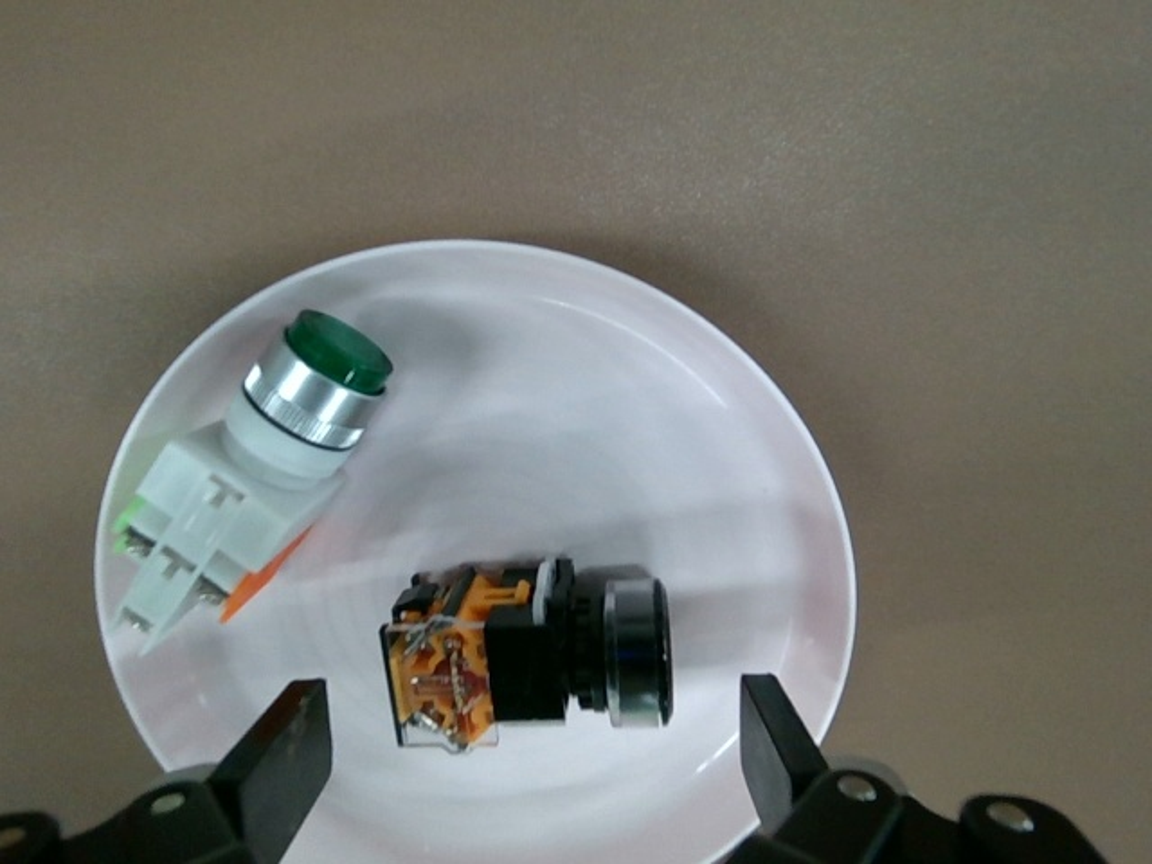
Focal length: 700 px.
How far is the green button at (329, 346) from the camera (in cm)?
14.1
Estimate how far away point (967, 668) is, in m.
0.19
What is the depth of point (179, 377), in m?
0.15
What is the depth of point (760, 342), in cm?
17.0
